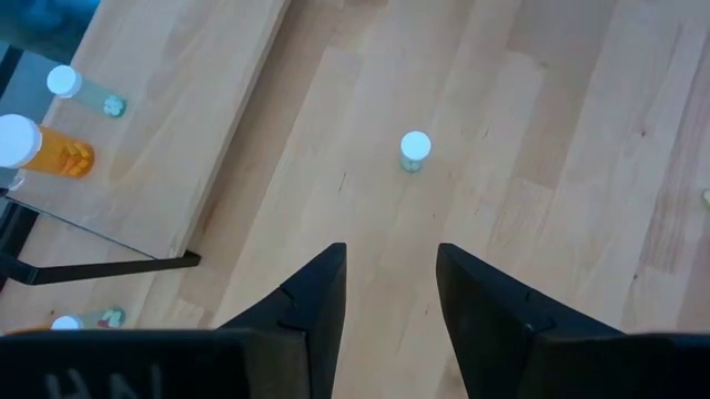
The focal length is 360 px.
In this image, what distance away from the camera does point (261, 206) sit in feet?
1.27

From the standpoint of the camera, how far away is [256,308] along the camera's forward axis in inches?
2.66

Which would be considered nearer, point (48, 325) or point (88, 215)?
point (88, 215)

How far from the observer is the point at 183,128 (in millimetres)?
360

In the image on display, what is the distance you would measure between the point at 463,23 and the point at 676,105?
235mm

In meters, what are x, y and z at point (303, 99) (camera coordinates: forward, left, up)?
(0.401, 0.061, 0.117)

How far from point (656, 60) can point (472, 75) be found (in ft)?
0.63

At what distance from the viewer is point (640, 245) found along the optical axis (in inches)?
13.81

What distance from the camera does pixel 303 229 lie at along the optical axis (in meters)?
0.38

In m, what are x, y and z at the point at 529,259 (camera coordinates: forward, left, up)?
(0.358, -0.172, -0.056)

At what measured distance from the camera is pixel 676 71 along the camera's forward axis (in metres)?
0.37

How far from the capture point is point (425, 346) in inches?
13.97

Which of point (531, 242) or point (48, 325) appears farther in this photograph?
point (48, 325)

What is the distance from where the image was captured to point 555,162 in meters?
0.37

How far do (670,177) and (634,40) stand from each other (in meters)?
0.15

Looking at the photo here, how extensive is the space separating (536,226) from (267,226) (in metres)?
0.28
